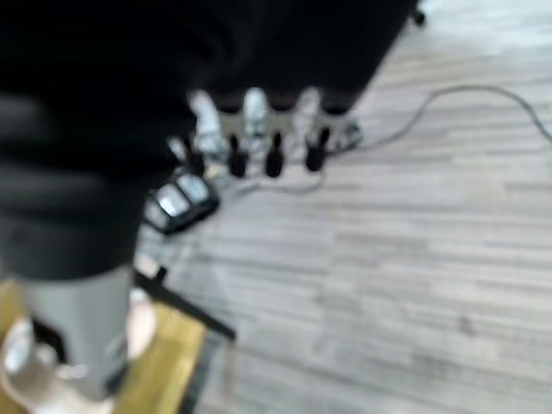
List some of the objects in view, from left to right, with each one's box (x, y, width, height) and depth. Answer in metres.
- wooden table: [0, 282, 206, 132], 0.545 m
- black electronic device: [144, 168, 76, 67], 0.799 m

